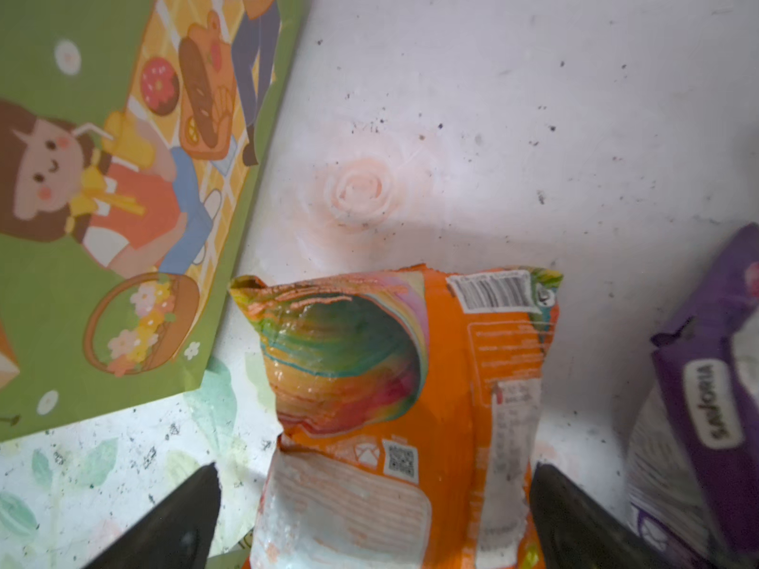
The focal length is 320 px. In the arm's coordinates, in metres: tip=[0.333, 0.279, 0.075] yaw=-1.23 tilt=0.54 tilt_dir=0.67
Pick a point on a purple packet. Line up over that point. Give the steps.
Purple packet: pixel (730, 406)
Spot straight below the gripper: (376, 472)
Offset right in the picture ≈ 0.091 m
Offset up in the picture ≈ 0.025 m
Picture right, in the arm's axes = (cos(yaw), sin(yaw)) = (cos(-1.23), sin(-1.23)) = (0.334, -0.942)
Picture up, in the arm's axes = (-sin(yaw), cos(yaw)) = (0.942, 0.334)
Move = offset right · picture right + offset up · picture up = 0.091 · (0.334, -0.942) + 0.025 · (0.942, 0.334) = (0.054, -0.077) m
Goal = tip + move = (0.333, 0.279) + (0.054, -0.077) = (0.387, 0.202) m
Distance to move = √(0.054² + (-0.077)²) = 0.094 m
Lined up already (within 0.02 m)? 0.094 ≥ 0.02, so no
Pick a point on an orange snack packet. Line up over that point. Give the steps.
Orange snack packet: pixel (404, 356)
Spot straight below the gripper: (376, 472)
Offset right in the picture ≈ 0.010 m
Offset up in the picture ≈ 0.035 m
Picture right, in the arm's axes = (cos(yaw), sin(yaw)) = (cos(-1.23), sin(-1.23)) = (0.334, -0.942)
Picture up, in the arm's axes = (-sin(yaw), cos(yaw)) = (0.942, 0.334)
Move = offset right · picture right + offset up · picture up = 0.010 · (0.334, -0.942) + 0.035 · (0.942, 0.334) = (0.036, 0.002) m
Goal = tip + move = (0.333, 0.279) + (0.036, 0.002) = (0.369, 0.281) m
Distance to move = √(0.036² + 0.002²) = 0.036 m
Lined up already (within 0.02 m)? 0.036 ≥ 0.02, so no
